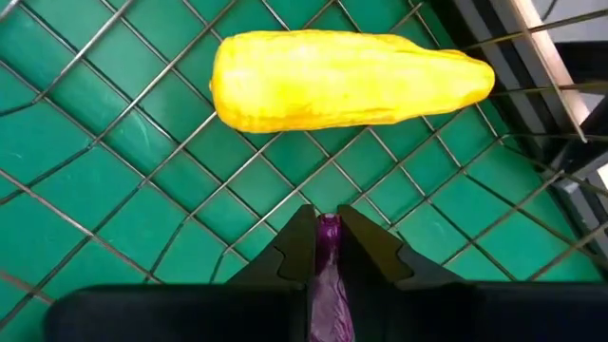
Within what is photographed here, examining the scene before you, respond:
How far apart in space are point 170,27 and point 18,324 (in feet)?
0.615

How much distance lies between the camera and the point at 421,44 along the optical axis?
15.4 centimetres

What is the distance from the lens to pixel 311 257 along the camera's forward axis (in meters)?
0.070

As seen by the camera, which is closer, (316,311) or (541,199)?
(316,311)

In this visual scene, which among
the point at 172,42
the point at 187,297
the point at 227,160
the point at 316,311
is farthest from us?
the point at 227,160

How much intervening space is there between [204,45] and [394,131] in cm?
10.5

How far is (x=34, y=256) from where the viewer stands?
0.538 ft

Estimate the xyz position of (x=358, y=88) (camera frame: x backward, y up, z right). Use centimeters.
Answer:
(-12.1, 3.1, 2.2)

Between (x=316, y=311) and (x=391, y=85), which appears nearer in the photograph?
(x=316, y=311)

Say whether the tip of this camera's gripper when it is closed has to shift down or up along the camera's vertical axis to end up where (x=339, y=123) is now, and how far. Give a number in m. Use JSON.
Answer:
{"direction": "up", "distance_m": 0.037}

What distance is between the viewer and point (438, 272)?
2.51 inches

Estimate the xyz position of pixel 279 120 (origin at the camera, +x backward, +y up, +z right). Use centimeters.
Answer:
(-12.1, 1.9, -0.9)

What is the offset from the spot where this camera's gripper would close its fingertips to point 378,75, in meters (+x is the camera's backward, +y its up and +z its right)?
(-0.012, 0.055, 0.019)

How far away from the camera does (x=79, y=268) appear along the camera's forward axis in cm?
16.9

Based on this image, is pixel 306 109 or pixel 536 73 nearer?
pixel 306 109

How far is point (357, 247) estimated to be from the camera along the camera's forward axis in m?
0.080

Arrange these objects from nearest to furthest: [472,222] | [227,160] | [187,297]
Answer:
[187,297] → [227,160] → [472,222]

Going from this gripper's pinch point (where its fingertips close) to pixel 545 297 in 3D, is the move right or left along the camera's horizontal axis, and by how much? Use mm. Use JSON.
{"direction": "right", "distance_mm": 18}

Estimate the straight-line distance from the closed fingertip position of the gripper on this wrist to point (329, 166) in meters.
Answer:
0.062

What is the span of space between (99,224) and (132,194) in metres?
0.021

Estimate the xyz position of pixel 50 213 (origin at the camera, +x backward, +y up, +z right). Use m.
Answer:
(-0.158, -0.023, -0.131)

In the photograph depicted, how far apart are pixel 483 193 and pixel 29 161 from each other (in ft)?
0.805

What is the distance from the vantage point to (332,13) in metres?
0.146

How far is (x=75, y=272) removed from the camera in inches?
6.67

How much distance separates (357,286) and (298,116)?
0.067m

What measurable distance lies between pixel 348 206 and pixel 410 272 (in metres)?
0.046

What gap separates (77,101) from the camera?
14.4 cm
